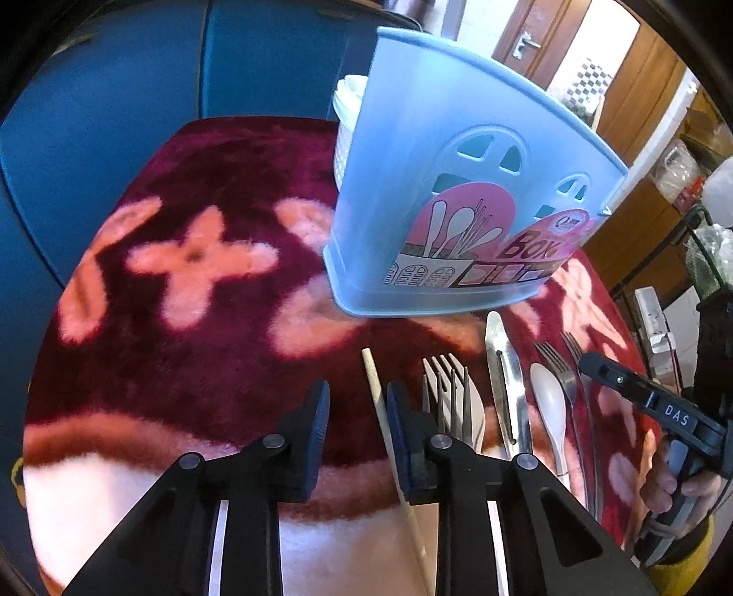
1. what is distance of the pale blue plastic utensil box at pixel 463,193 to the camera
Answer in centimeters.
Around 9.6 centimeters.
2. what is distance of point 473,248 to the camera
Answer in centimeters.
Around 12.5 centimeters.
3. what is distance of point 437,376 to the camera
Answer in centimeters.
Around 14.1 centimeters.
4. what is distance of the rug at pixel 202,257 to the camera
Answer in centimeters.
Around 15.3 centimeters.
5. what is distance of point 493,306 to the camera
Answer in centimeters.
Around 18.7 centimeters.
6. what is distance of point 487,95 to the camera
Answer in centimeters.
Around 6.1 centimeters.
